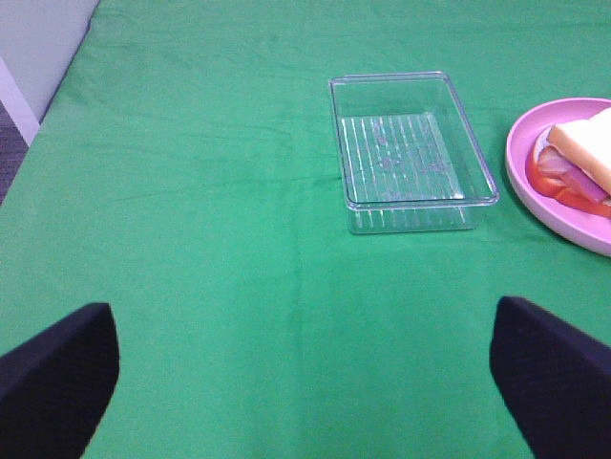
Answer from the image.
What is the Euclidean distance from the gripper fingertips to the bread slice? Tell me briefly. Around 41.3 cm to the bread slice.
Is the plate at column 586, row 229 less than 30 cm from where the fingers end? no
